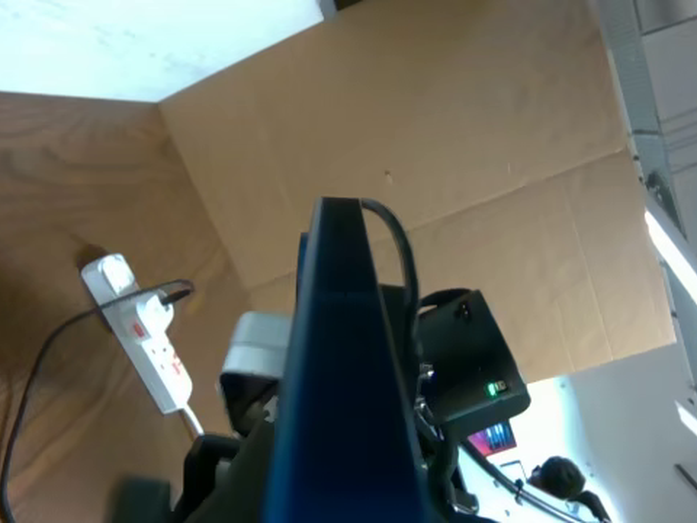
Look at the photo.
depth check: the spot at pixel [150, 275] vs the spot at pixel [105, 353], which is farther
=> spot at pixel [150, 275]
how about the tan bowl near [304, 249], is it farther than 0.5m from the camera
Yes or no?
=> not in view
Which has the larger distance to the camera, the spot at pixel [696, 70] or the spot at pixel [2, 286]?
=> spot at pixel [696, 70]
